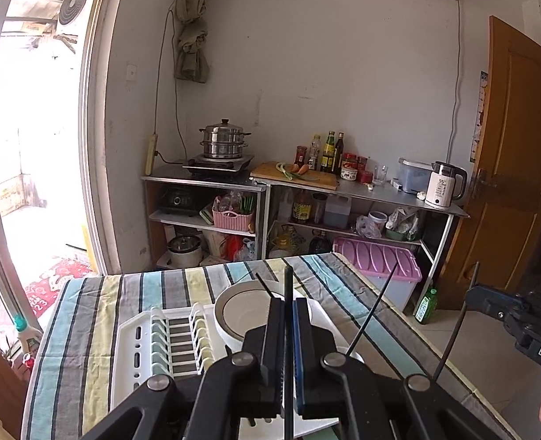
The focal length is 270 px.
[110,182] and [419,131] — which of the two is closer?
[110,182]

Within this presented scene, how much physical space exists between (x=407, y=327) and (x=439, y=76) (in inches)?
65.54

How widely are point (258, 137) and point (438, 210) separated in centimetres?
119.2

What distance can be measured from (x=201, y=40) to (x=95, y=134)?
3.033 ft

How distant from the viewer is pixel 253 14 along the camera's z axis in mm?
1435

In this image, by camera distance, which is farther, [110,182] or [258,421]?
[110,182]

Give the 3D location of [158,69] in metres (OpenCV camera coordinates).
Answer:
(-0.667, -0.881, 1.310)

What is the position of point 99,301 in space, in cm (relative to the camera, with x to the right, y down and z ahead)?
(-37.1, 16.7, 48.0)

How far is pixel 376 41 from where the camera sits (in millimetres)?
1361

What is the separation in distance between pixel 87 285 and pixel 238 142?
1.181m

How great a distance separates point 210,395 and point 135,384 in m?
0.377

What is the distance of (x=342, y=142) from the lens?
1.618 meters

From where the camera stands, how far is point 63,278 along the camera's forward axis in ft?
4.814

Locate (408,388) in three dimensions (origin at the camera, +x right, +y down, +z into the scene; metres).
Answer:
(0.039, 0.048, 0.059)

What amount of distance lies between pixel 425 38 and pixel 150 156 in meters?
1.876

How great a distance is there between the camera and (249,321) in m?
0.417

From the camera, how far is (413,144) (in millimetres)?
1544

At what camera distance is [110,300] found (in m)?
0.488

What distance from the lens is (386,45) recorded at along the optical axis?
1.354m

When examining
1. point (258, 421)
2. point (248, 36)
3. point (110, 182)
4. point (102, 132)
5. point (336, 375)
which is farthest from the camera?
point (248, 36)

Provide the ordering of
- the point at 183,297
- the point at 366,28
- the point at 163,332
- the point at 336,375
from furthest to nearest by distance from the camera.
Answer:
the point at 366,28 > the point at 183,297 > the point at 163,332 > the point at 336,375

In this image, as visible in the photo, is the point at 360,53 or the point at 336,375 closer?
the point at 336,375

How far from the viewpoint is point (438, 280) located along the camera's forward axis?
1.453 metres
